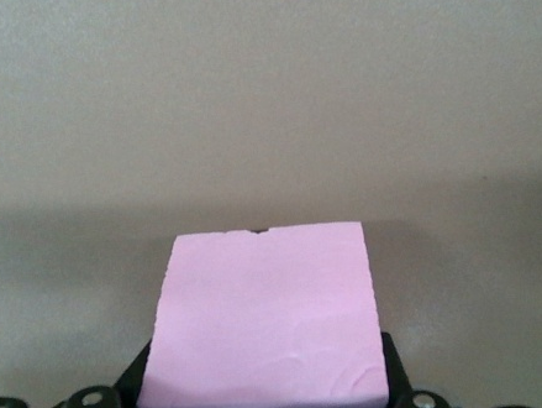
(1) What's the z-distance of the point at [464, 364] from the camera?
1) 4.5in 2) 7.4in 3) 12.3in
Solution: 2
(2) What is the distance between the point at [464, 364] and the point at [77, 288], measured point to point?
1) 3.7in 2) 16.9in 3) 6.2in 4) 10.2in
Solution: 3
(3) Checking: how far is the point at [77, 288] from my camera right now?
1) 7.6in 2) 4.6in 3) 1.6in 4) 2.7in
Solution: 1
